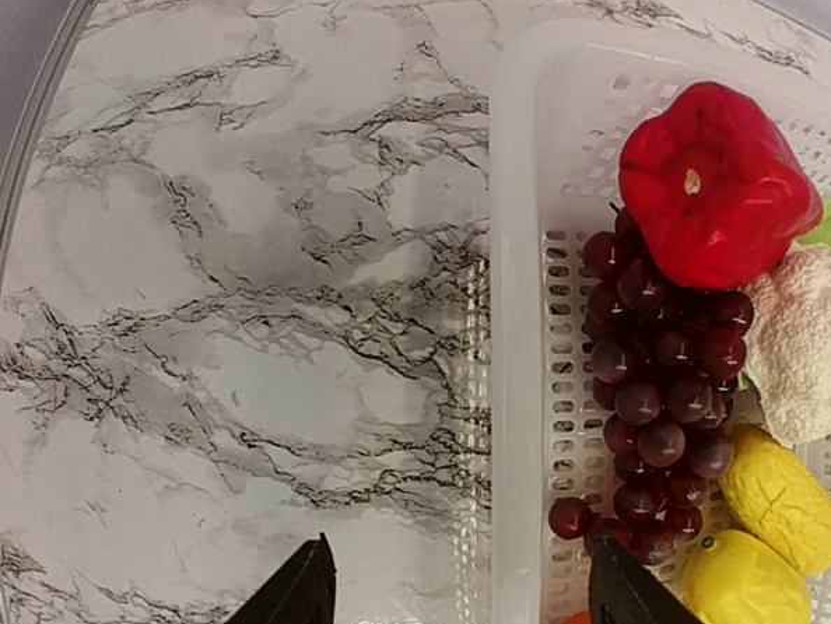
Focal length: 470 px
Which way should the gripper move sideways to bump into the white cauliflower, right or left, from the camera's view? right
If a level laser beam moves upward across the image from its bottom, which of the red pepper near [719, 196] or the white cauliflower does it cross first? the white cauliflower
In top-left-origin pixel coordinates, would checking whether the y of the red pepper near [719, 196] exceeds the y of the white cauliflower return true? no
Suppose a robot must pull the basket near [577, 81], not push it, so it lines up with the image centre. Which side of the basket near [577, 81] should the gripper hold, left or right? left
